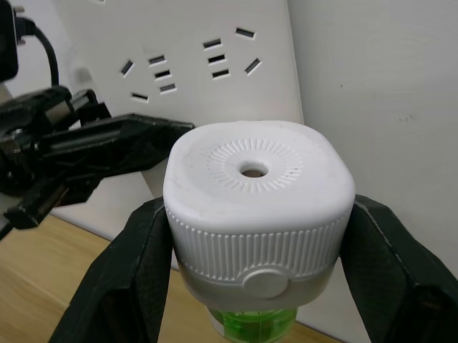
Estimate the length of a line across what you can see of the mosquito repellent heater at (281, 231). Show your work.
Real size ≈ 5.0 cm
Edge pixels: (171, 231), (344, 231)
Size in pixels = 344 - 171 = 173 px
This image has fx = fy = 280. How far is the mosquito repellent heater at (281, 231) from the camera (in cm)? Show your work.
Depth = focal length × real size / size in pixels = 280 × 5.0 / 173 = 8.1 cm
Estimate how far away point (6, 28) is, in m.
0.142
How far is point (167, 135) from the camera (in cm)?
13.6
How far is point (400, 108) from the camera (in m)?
0.132
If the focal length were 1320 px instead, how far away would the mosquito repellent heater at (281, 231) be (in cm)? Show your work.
Depth = focal length × real size / size in pixels = 1320 × 5.0 / 173 = 38.2 cm
